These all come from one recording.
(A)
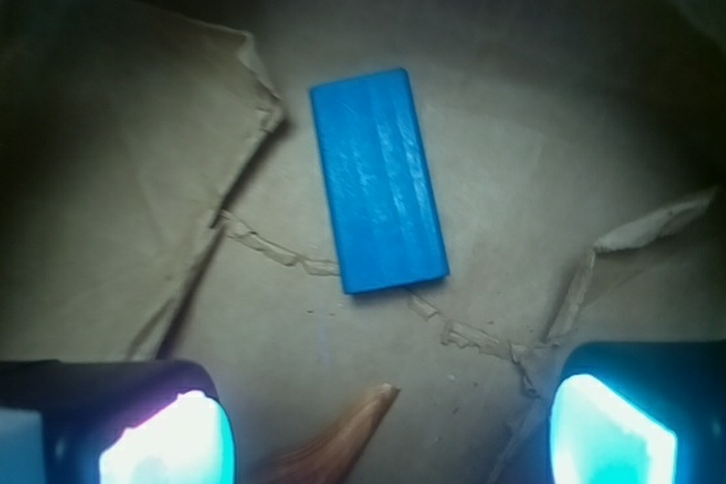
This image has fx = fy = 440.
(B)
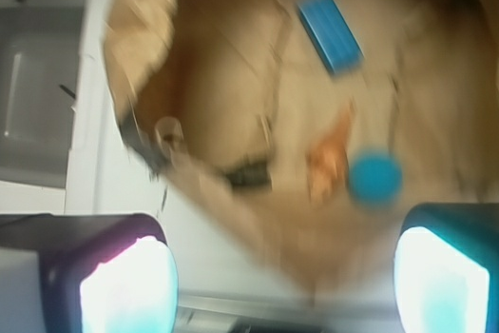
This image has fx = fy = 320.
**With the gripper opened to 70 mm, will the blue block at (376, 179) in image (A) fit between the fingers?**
Yes.

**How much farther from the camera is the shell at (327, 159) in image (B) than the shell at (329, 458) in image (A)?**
113 mm.

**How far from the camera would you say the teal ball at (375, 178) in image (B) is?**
226 mm.

